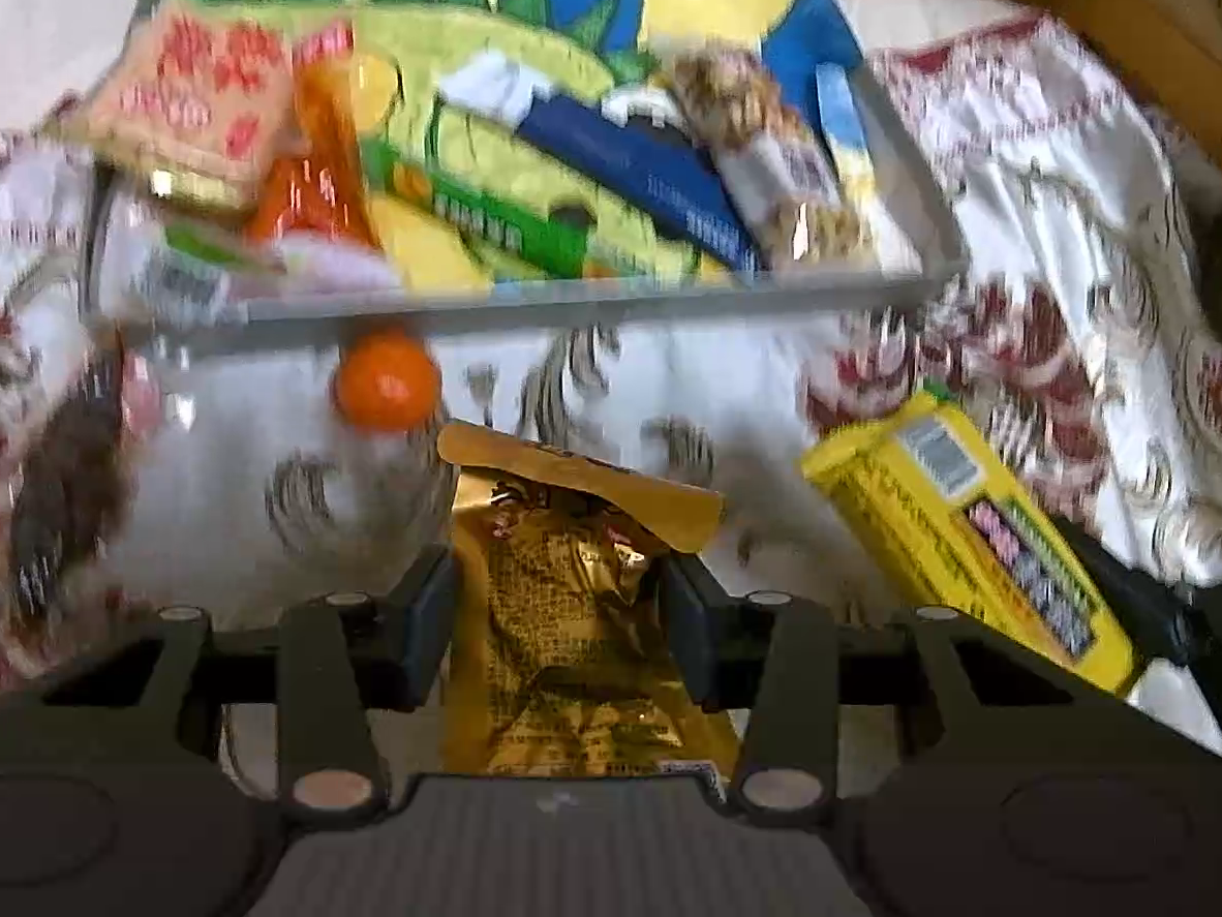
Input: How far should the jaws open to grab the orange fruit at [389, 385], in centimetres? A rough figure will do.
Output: 3cm
